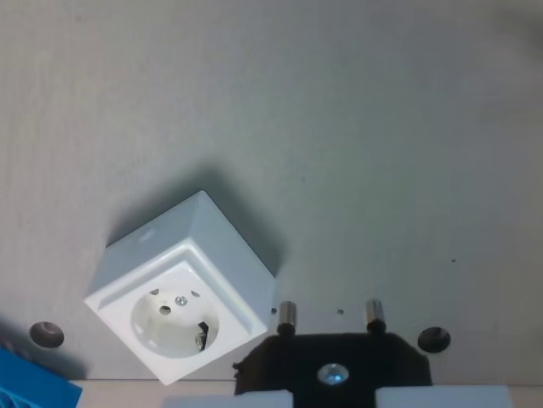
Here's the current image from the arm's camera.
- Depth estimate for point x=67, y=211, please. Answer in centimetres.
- 37.0 centimetres
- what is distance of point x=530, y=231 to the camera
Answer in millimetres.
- 364 millimetres
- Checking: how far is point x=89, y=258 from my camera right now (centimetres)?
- 38.2 centimetres
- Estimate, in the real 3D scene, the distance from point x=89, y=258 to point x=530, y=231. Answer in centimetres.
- 22.3 centimetres
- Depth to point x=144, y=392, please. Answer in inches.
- 16.6 inches
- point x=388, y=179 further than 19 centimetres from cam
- yes
